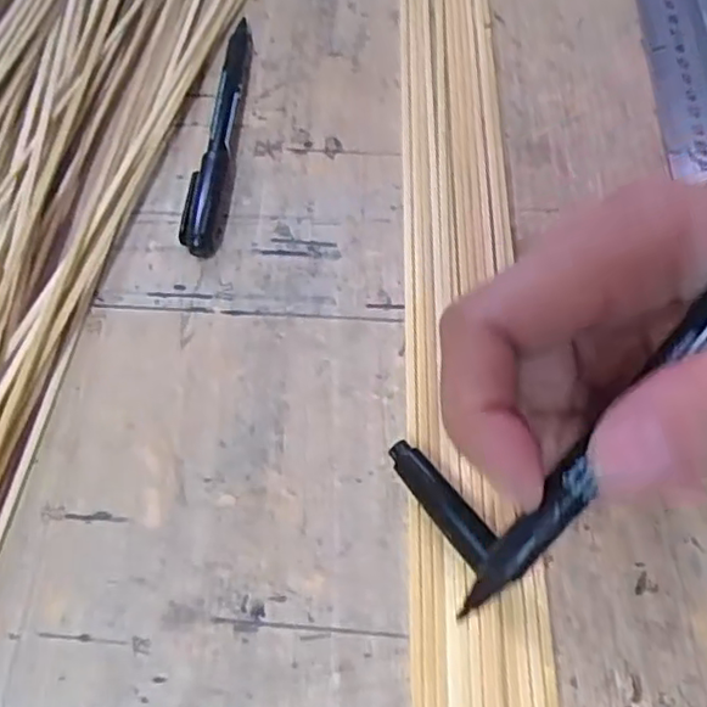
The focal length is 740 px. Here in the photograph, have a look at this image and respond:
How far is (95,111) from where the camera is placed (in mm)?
295

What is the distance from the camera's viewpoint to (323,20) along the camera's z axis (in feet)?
1.109

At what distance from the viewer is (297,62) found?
0.321 m

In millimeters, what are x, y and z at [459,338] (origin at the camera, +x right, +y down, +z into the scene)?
(22, -3, 156)

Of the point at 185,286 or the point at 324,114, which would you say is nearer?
the point at 185,286

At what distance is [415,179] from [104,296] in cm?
12.7

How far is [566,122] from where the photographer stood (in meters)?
0.307

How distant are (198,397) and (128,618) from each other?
0.229 feet

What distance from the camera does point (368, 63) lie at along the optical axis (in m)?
0.322

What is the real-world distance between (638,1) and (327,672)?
0.322 metres

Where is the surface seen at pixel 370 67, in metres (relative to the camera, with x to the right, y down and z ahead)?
(0.007, -0.127, 0.320)

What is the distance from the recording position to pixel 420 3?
0.341m

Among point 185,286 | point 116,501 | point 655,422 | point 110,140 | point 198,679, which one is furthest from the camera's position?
point 110,140

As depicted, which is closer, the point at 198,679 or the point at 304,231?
the point at 198,679

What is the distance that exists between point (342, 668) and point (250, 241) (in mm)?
149

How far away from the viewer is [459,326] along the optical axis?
0.157m

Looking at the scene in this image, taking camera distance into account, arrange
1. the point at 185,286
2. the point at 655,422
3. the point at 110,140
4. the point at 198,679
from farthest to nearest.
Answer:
the point at 110,140 > the point at 185,286 > the point at 198,679 > the point at 655,422

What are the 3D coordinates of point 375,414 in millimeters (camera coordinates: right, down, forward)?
(7, 20, 242)

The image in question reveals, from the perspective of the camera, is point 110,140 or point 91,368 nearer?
point 91,368

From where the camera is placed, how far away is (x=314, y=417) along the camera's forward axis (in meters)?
0.240

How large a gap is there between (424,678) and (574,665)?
4.1 centimetres

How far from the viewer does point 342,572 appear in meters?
0.217

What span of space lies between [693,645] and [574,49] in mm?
248
